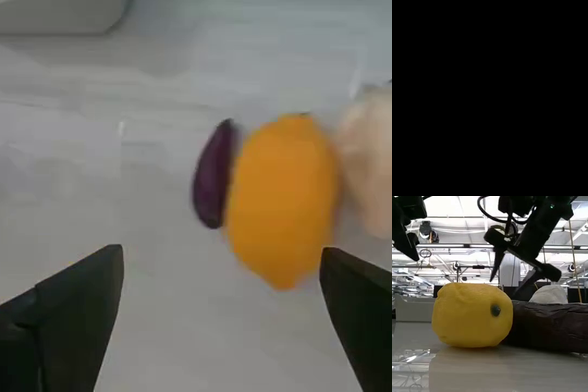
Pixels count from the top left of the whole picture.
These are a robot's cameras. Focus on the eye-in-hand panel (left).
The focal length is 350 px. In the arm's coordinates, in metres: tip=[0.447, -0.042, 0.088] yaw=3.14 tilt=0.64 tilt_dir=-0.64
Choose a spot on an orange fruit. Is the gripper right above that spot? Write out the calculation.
Orange fruit: at (280, 198)
Going straight down, the gripper lands at: (273, 243)
Offset right in the picture ≈ 0.004 m
Offset up in the picture ≈ 0.018 m
Picture right, in the arm's axes = (cos(yaw), sin(yaw)) = (cos(3.14), sin(3.14)) = (-1.000, 0.002)
Picture up, in the arm's axes = (-sin(yaw), cos(yaw)) = (-0.002, -1.000)
Move = offset right × picture right + offset up × picture up = 0.004 × (-1.000, 0.002) + 0.018 × (-0.002, -1.000) = (-0.004, -0.018) m
Goal = tip + move = (0.447, -0.042) + (-0.004, -0.018) = (0.443, -0.060) m
Distance to move = √((-0.004)² + (-0.018)²) = 0.018 m
Lined up (within 0.02 m)? 0.018 < 0.02, so yes
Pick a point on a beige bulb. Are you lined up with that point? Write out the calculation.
Beige bulb: at (387, 155)
Going straight down, the gripper lands at: (273, 243)
Offset right in the picture ≈ 0.043 m
Offset up in the picture ≈ 0.035 m
Picture right, in the arm's axes = (cos(yaw), sin(yaw)) = (cos(3.14), sin(3.14)) = (-1.000, 0.002)
Picture up, in the arm's axes = (-sin(yaw), cos(yaw)) = (-0.002, -1.000)
Move = offset right × picture right + offset up × picture up = 0.043 × (-1.000, 0.002) + 0.035 × (-0.002, -1.000) = (-0.043, -0.035) m
Goal = tip + move = (0.447, -0.042) + (-0.043, -0.035) = (0.404, -0.077) m
Distance to move = √((-0.043)² + (-0.035)²) = 0.055 m
Lined up (within 0.02 m)? 0.055 ≥ 0.02, so no
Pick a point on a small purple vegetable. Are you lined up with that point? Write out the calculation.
Small purple vegetable: at (212, 188)
Going straight down, the gripper lands at: (273, 243)
Offset right in the picture ≈ -0.042 m
Offset up in the picture ≈ 0.024 m
Picture right, in the arm's axes = (cos(yaw), sin(yaw)) = (cos(3.14), sin(3.14)) = (-1.000, 0.002)
Picture up, in the arm's axes = (-sin(yaw), cos(yaw)) = (-0.002, -1.000)
Move = offset right × picture right + offset up × picture up = -0.042 × (-1.000, 0.002) + 0.024 × (-0.002, -1.000) = (0.042, -0.024) m
Goal = tip + move = (0.447, -0.042) + (0.042, -0.024) = (0.489, -0.066) m
Distance to move = √(0.042² + (-0.024)²) = 0.048 m
Lined up (within 0.02 m)? 0.048 ≥ 0.02, so no
